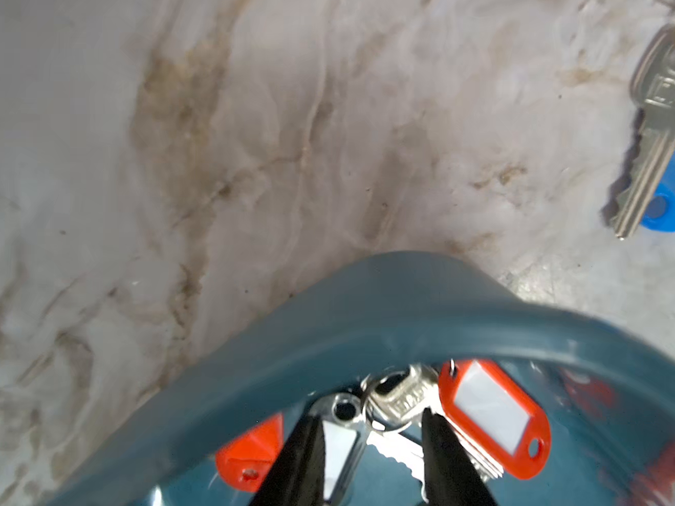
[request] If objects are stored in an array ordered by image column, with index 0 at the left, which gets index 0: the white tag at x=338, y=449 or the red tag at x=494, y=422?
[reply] The white tag.
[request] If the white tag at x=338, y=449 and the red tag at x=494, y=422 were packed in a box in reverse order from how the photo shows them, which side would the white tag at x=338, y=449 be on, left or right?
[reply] Right.
